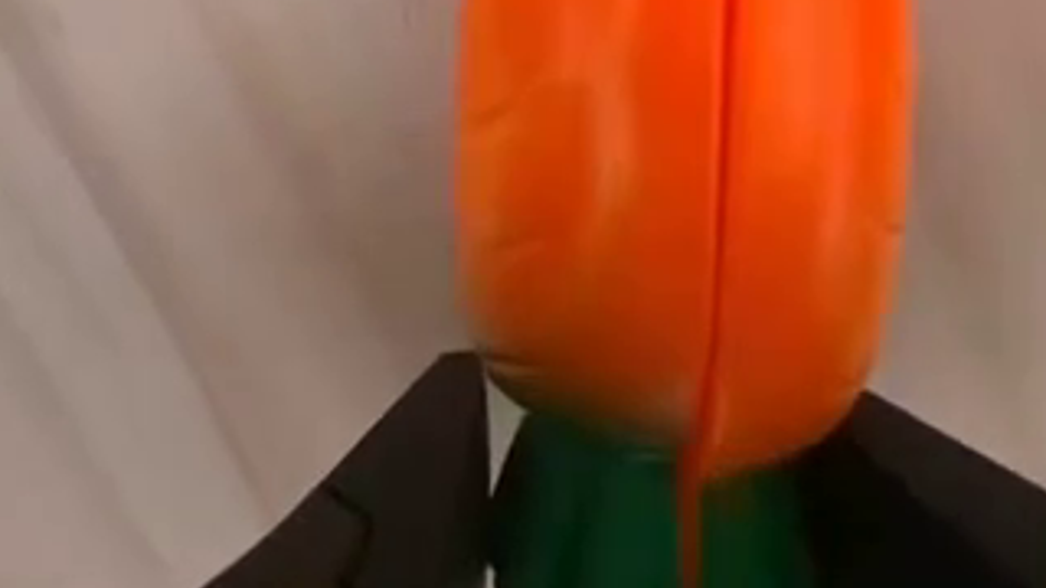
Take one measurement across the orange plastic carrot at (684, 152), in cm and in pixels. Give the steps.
Actual size: about 3.3 cm
Opposite edges: (460, 146), (911, 159)
Size in pixels = sqrt((911 - 460)^2 + (159 - 146)^2) = 451 px
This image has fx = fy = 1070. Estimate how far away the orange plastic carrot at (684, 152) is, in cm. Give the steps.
Depth = focal length * actual size / size in pixels = 1070 * 3.3 / 451 = 7.8 cm
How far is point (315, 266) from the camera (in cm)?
11.8
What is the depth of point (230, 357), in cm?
12.1
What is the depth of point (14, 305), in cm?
12.1
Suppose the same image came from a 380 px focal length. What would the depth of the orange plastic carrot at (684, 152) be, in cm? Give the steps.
Depth = focal length * actual size / size in pixels = 380 * 3.3 / 451 = 2.8 cm
